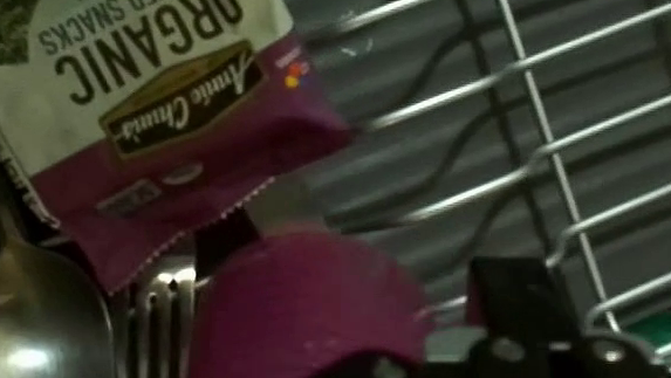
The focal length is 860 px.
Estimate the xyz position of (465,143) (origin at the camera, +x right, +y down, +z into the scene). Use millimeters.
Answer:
(48, -17, 320)

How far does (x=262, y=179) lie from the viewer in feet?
0.818

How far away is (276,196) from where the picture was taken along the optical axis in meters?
0.287

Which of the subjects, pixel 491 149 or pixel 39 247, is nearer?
pixel 39 247

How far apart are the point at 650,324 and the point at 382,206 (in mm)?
111

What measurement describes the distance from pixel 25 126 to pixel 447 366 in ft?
0.472

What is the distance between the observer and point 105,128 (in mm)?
228

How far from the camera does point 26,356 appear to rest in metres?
0.262

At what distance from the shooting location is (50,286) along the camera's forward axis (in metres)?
0.265

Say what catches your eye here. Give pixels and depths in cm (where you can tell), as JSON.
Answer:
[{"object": "seaweed snack packet", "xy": [107, 19], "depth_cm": 22.9}, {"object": "purple cup", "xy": [305, 324]}]

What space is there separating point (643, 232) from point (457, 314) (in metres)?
0.082

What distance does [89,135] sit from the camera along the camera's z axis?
8.97 inches

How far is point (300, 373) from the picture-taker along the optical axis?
187 millimetres

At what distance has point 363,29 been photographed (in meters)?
0.311

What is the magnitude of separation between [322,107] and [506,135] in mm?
109

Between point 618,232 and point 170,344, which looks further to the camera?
point 618,232

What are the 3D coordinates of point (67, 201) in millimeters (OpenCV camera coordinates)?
(-71, 4, 229)
